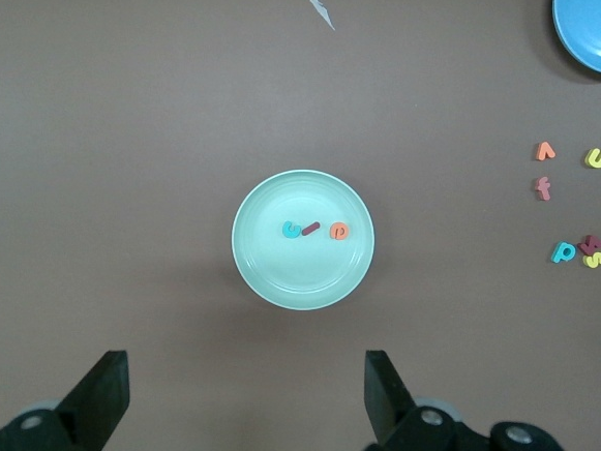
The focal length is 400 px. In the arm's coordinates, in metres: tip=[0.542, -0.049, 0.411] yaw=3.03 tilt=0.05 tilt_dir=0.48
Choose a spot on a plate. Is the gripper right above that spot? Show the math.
Plate: at (298, 269)
Going straight down, the gripper lands at: (278, 217)
Error right in the picture ≈ 0.029 m
Error up in the picture ≈ -0.075 m
Picture right, in the arm's axes = (cos(yaw), sin(yaw)) = (cos(3.03), sin(3.03)) = (-0.994, 0.111)
Picture up, in the arm's axes = (-sin(yaw), cos(yaw)) = (-0.111, -0.994)
Move = error right × picture right + error up × picture up = 0.029 × (-0.994, 0.111) + (-0.075) × (-0.111, -0.994) = (-0.021, 0.078) m
Goal = tip + move = (0.542, -0.049) + (-0.021, 0.078) = (0.521, 0.029) m
Distance to move = √((-0.021)² + 0.078²) = 0.081 m
Lined up (within 0.02 m)? 0.081 ≥ 0.02, so no
